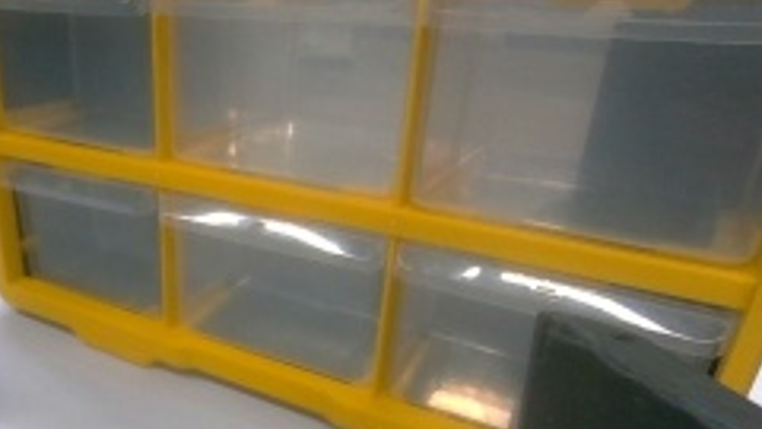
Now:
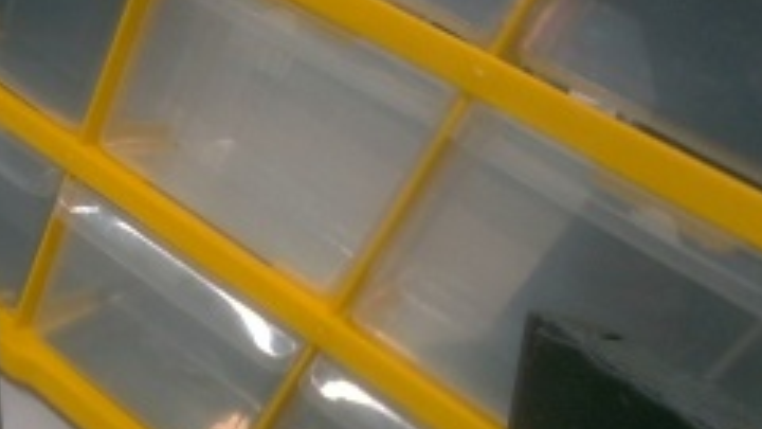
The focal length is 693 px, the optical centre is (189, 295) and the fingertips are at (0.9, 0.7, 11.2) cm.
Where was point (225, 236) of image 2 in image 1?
[295, 184]
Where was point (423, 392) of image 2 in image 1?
[515, 239]
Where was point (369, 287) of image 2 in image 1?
[421, 175]
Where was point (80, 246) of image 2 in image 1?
[193, 243]
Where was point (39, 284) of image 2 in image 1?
[172, 287]
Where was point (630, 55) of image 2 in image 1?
out of view
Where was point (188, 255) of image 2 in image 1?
[273, 211]
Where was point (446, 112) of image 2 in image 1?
[414, 8]
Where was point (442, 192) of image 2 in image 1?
[462, 78]
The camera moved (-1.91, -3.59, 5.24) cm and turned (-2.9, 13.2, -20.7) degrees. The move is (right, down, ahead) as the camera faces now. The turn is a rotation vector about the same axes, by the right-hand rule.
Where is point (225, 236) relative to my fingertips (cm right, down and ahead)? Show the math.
In image 1: (295, 184)
Lens distortion: small
Without the rotation = (295, 184) rotated by (2.9, -13.2, 20.7) degrees = (177, 166)
Shift in y = 166 - 236 = -70 px
Pixels from centre = 166 - 295 = -129 px
Depth = (focal length * move down - pixels from centre * move ahead) / shift = (693 * (-3.59) - (-129) * 5.24) / (-70) = (-2487.87 - (-675.96)) / (-70) = -1811.91 / (-70) = 25.9 cm
Right of the camera = (x - centre x) * depth / focal length = (225 - 189) * 25.9 / 693 = 1.3 cm
Down from the camera = (y - centre y) * depth / focal length = (236 - 295) * 25.9 / 693 = -2.2 cm
From the fingertips = (right, down, depth) - fingertips = (1.3, -2.2, 25.9) - (0.9, 0.7, 11.2) = (0.4, -2.9, 14.7) cm
If I closed now, would that point be between the fingertips? no
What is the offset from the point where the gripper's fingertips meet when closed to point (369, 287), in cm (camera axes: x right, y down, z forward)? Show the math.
In image 1: (421, 175)
Lens distortion: small
Without the rotation = (421, 175) rotated by (2.9, -13.2, 20.7) degrees = (289, 205)
Shift in y = 205 - 287 = -82 px
Pixels from centre = 205 - 295 = -90 px
Depth = (focal length * move down - pixels from centre * move ahead) / shift = (693 * (-3.59) - (-90) * 5.24) / (-82) = (-2487.87 - (-471.6)) / (-82) = -2016.27 / (-82) = 24.6 cm
Right of the camera = (x - centre x) * depth / focal length = (369 - 189) * 24.6 / 693 = 6.4 cm
Down from the camera = (y - centre y) * depth / focal length = (287 - 295) * 24.6 / 693 = -0.3 cm
From the fingertips = (right, down, depth) - fingertips = (6.4, -0.3, 24.6) - (0.9, 0.7, 11.2) = (5.5, -1.0, 13.4) cm
If I closed now, would that point be between the fingertips? no
